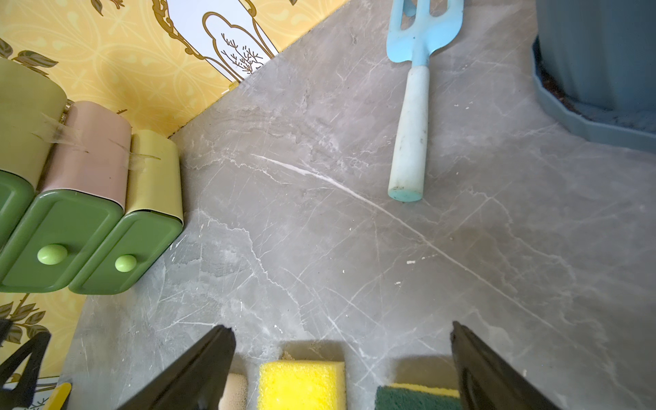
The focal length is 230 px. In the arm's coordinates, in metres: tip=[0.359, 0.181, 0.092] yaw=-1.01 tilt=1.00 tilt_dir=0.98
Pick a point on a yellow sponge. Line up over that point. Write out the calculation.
Yellow sponge: at (301, 385)
Going straight down, the gripper lands at: (402, 329)
Gap right in the picture ≈ -0.074 m
Gap up in the picture ≈ -0.036 m
Picture right, in the arm's axes = (cos(yaw), sin(yaw)) = (cos(-1.01), sin(-1.01)) = (0.532, -0.847)
Picture up, in the arm's axes = (-sin(yaw), cos(yaw)) = (0.847, 0.532)
Move = gap right × picture right + gap up × picture up = -0.074 × (0.532, -0.847) + (-0.036) × (0.847, 0.532) = (-0.070, 0.044) m
Goal = tip + move = (0.359, 0.181) + (-0.070, 0.044) = (0.289, 0.225) m
Distance to move = √((-0.070)² + 0.044²) = 0.083 m
Lined up already (within 0.02 m)? 0.083 ≥ 0.02, so no
